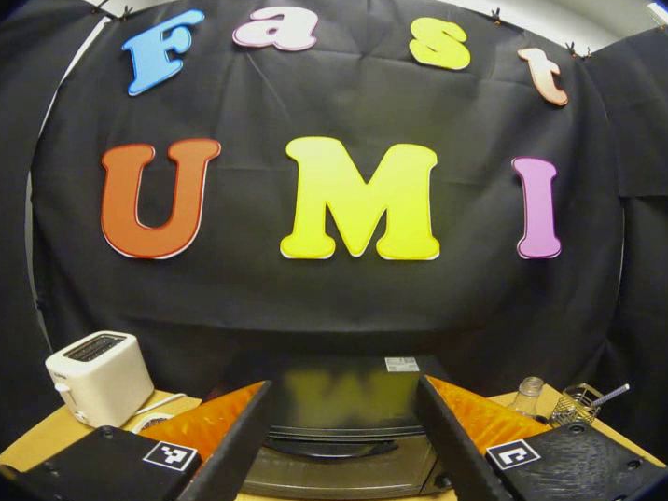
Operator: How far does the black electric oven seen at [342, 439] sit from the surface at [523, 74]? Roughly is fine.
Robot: 105 cm.
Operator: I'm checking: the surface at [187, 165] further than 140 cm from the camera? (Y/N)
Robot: N.
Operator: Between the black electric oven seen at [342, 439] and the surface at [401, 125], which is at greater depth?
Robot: The surface at [401, 125].
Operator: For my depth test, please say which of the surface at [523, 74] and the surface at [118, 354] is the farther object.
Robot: The surface at [523, 74].
